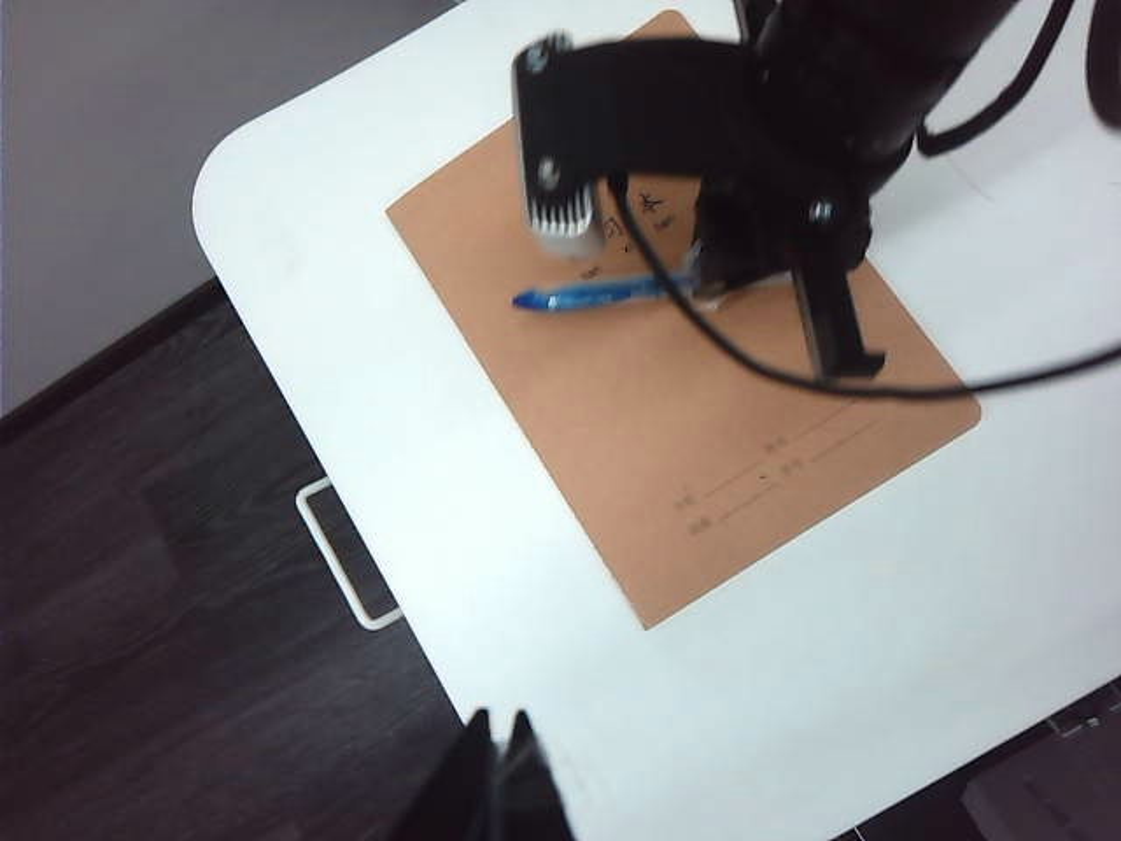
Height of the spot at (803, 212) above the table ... 13 centimeters
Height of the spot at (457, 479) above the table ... 0 centimeters
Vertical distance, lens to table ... 38 centimeters
